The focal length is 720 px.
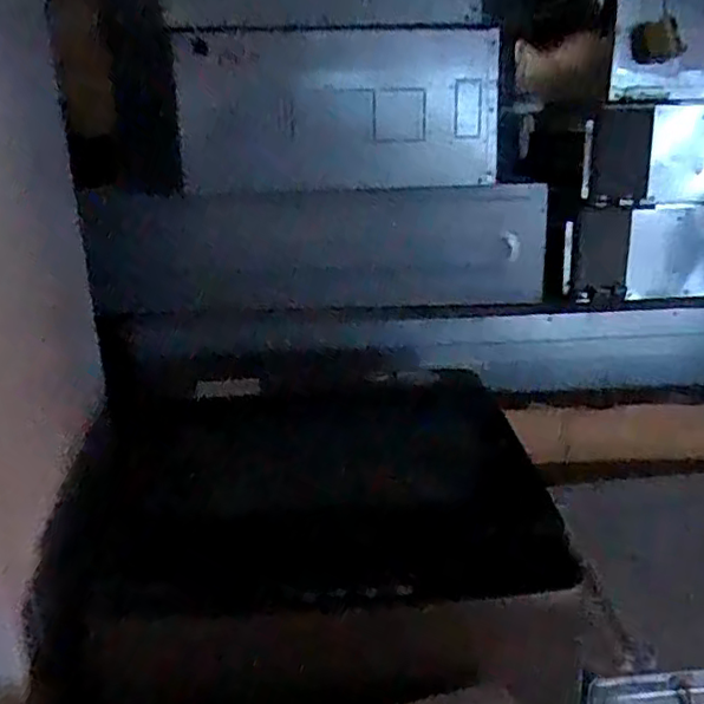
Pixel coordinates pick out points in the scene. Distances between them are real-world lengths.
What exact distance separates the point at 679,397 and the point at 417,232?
62.1cm

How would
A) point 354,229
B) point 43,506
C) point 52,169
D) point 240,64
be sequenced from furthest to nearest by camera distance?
1. point 354,229
2. point 240,64
3. point 52,169
4. point 43,506

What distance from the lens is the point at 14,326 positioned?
3.368ft

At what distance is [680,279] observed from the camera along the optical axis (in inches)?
57.82

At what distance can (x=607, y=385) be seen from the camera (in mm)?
1380

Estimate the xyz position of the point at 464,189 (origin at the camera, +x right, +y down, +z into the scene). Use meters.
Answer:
(0.205, -0.295, 1.299)

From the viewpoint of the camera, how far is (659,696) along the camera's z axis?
33.46 inches

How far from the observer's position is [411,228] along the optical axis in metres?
1.335

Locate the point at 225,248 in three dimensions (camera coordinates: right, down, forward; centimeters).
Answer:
(-23.6, -19.2, 133.0)

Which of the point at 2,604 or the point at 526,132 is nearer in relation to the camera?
the point at 2,604

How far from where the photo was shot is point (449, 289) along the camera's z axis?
4.563 feet

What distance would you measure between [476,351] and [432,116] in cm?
44.0

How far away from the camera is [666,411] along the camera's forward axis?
1.290 metres

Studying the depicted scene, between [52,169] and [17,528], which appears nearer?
[17,528]

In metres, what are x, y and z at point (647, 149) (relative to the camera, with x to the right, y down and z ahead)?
(0.605, -0.414, 1.463)

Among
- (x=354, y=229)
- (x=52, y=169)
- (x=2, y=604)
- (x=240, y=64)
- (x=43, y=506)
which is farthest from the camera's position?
(x=354, y=229)

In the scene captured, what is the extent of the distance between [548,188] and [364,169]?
13.97 inches

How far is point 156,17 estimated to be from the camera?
1.200 meters

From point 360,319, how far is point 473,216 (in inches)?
11.23

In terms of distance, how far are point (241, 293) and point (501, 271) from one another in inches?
19.74

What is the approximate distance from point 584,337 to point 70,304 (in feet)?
2.970

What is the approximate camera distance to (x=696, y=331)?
1357 mm

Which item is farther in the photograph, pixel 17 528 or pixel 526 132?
pixel 526 132
